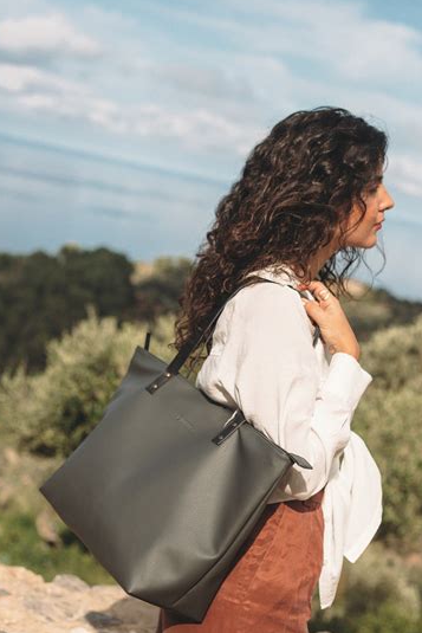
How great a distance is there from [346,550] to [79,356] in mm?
11309

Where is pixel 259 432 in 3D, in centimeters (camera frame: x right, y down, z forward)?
(13, 31, 211)

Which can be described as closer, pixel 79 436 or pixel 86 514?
pixel 86 514

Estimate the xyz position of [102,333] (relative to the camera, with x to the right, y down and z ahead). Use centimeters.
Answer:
(-187, 28, 1368)

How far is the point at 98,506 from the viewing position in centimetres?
228

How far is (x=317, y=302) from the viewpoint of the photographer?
2.41m

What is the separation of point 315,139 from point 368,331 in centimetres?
2452

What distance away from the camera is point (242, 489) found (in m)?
2.06

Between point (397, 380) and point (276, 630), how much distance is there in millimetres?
15745

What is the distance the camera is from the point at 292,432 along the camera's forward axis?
2083 millimetres

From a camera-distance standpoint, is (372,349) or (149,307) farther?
(149,307)

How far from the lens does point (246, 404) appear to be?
6.92 feet

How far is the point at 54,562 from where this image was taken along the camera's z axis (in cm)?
1241

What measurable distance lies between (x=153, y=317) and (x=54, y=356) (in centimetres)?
1619

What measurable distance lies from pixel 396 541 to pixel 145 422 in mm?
12762

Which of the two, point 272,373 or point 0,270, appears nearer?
point 272,373

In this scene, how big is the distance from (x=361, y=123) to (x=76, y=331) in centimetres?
1193

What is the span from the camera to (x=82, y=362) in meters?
13.7

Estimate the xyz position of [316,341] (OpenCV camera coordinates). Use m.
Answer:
(0.32, 0.08, 2.40)

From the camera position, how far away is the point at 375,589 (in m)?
12.0

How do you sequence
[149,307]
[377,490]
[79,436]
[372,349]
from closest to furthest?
[377,490]
[79,436]
[372,349]
[149,307]

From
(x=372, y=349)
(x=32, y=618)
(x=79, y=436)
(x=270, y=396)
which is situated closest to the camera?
(x=270, y=396)

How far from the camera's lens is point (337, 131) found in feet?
7.82
